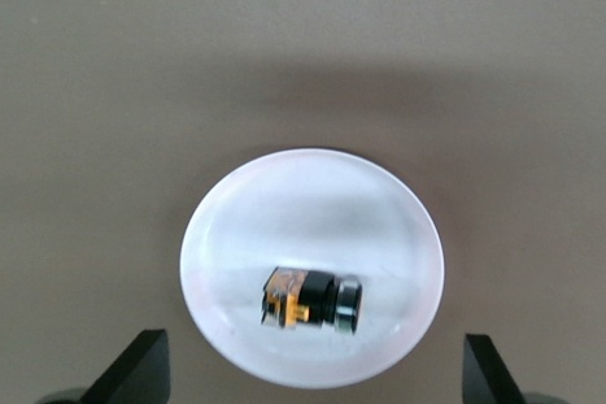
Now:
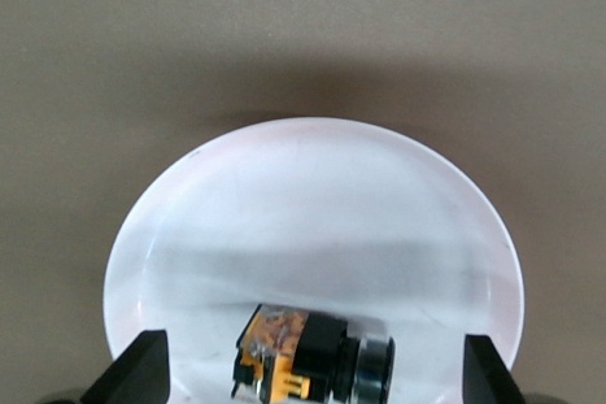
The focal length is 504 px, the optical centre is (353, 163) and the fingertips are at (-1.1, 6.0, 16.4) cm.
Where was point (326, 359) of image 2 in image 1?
[319, 296]
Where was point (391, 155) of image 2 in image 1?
[357, 170]
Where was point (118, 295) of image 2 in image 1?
[188, 262]
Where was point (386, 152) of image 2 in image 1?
[354, 169]
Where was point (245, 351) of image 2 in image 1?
[269, 293]
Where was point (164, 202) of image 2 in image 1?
[214, 204]
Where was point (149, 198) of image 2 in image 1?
[206, 202]
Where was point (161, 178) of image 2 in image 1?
[212, 190]
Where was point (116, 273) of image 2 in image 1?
[187, 249]
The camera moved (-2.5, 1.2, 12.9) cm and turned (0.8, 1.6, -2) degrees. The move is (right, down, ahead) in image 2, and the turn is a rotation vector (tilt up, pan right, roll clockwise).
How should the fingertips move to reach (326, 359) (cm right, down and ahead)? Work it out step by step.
In image 1: (319, 296)
Lens distortion: small
Corrected for the turn = (319, 296) rotated by (-0.8, -1.6, 2) degrees = (300, 302)
Parallax in y = 302 - 359 = -57 px
Pixels from centre = 302 - 163 = 139 px
Depth = (focal length * move down - pixels from centre * move ahead) / parallax = (504 * 1.2 - 139 * 12.9) / (-57) = (604.8 - 1793.1) / (-57) = -1188.3 / (-57) = 20.8 cm
Right of the camera = (x - centre x) * depth / focal length = (326 - 353) * 20.8 / 504 = -1.1 cm
Down from the camera = (y - centre y) * depth / focal length = (359 - 163) * 20.8 / 504 = 8.1 cm
From the fingertips = (right, down, depth) - fingertips = (-1.1, 8.1, 20.8) - (-1.1, 6.0, 16.4) = (0.0, 2.1, 4.4) cm
Is that point where the fingertips would close? no
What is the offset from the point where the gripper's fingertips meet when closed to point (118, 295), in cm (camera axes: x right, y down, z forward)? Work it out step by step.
In image 1: (188, 262)
Lens distortion: small
Corrected for the turn = (188, 262) rotated by (-0.8, -1.6, 2) degrees = (168, 264)
Parallax in x = 168 - 118 = 50 px
Pixels from centre = 168 - 353 = -185 px
Depth = (focal length * move right - pixels from centre * move ahead) / parallax = (504 * (-2.5) - (-185) * 12.9) / 50 = (-1260 - (-2386.5)) / 50 = 1126.5 / 50 = 22.5 cm
Right of the camera = (x - centre x) * depth / focal length = (118 - 353) * 22.5 / 504 = -10.5 cm
Down from the camera = (y - centre y) * depth / focal length = (295 - 163) * 22.5 / 504 = 5.9 cm
From the fingertips = (right, down, depth) - fingertips = (-10.5, 5.9, 22.5) - (-1.1, 6.0, 16.4) = (-9.4, -0.1, 6.1) cm
Is that point where the fingertips would close? no
